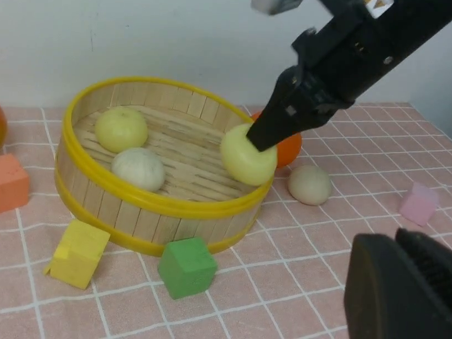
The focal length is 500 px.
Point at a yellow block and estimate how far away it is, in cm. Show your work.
Position in the image: (73, 265)
Opposite edges: (64, 281), (90, 225)
Span in the image = √((90 − 64)² + (281 − 225)²) = 62 px
True span ≈ 4.9 cm
Depth = focal length × true span / span in the image = 500 × 4.9 / 62 = 39.5 cm
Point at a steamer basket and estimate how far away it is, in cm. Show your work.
Position in the image: (203, 205)
Opposite edges: (59, 145), (267, 191)
Span in the image = √((267 − 59)² + (191 − 145)²) = 213 px
True span ≈ 20.4 cm
Depth = focal length × true span / span in the image = 500 × 20.4 / 213 = 47.9 cm
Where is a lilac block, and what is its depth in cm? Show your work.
Position in the image: (419, 202)
Opposite edges: (408, 219), (429, 188)
Span in the image = √((429 − 408)² + (219 − 188)²) = 37 px
True span ≈ 4.6 cm
Depth = focal length × true span / span in the image = 500 × 4.6 / 37 = 62.2 cm
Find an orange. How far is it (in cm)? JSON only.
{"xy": [289, 149], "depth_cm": 60.4}
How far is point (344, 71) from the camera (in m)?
0.387
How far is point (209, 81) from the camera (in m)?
0.678
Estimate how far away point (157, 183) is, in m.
0.464
